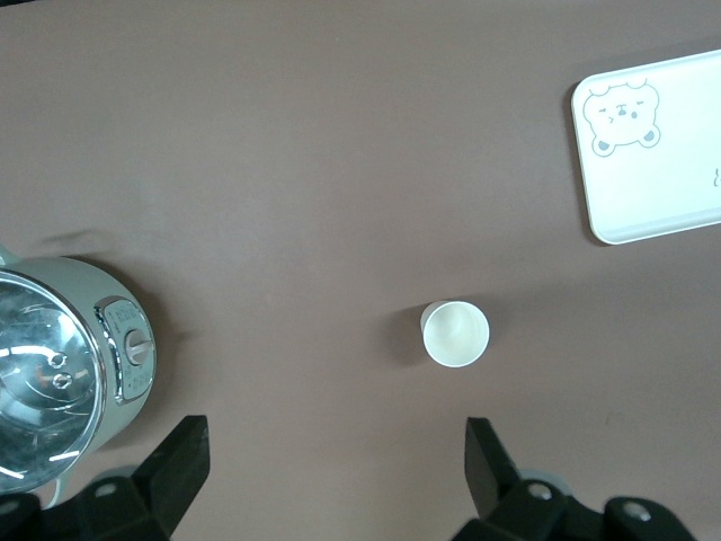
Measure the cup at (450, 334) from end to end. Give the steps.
True span ≈ 7.7 cm
Endpoints: (423, 334), (489, 334)
Span in pixels = 489 − 423 = 66 px
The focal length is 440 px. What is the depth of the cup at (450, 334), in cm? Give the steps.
Distance from the camera = focal length × true span ÷ span in pixels = 440 × 7.7 ÷ 66 = 51.3 cm
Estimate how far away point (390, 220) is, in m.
0.575
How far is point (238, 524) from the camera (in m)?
0.601
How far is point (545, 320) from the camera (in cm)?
59.1
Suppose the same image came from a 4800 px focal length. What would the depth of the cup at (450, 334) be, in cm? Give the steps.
Distance from the camera = focal length × true span ÷ span in pixels = 4800 × 7.7 ÷ 66 = 560.0 cm
